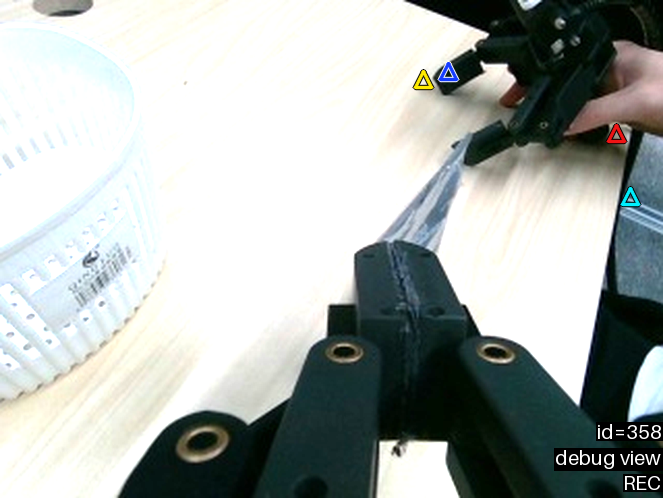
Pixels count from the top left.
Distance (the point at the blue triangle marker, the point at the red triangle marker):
0.168 meters
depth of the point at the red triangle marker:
0.399 meters
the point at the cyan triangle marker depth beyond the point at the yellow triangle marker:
0.895 meters
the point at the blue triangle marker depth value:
0.386 meters
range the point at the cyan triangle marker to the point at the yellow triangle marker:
1.215 meters
